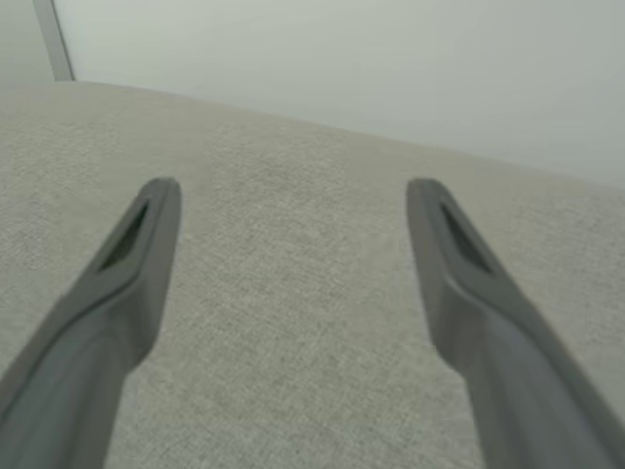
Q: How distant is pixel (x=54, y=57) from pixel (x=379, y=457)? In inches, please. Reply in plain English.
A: As the crow flies, pixel (x=379, y=457) to pixel (x=54, y=57) is 33.6 inches.
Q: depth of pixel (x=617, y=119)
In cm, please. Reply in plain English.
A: The depth of pixel (x=617, y=119) is 48.5 centimeters.
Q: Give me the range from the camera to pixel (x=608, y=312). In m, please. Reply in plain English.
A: Relative to the camera, pixel (x=608, y=312) sits at a depth of 0.259 meters.
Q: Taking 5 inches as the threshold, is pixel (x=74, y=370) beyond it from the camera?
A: No
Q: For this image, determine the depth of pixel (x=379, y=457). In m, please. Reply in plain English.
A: The z-distance from the camera to pixel (x=379, y=457) is 0.205 meters.
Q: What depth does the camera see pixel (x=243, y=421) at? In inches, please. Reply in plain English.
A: From the viewpoint of this photo, pixel (x=243, y=421) is 8.6 inches away.
